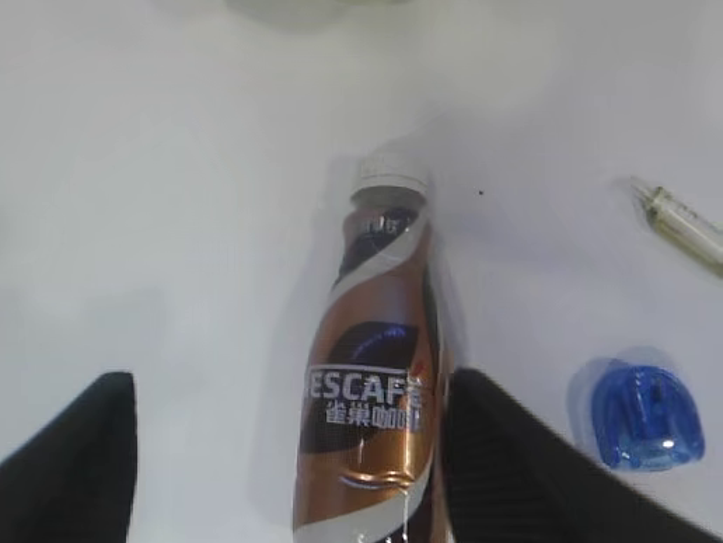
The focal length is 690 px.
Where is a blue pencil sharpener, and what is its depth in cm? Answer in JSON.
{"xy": [646, 416], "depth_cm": 27.2}
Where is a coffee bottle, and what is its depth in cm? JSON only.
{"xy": [376, 387], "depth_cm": 24.9}
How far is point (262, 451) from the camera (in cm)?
30.5
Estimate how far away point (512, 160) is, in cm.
32.1
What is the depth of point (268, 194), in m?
0.334
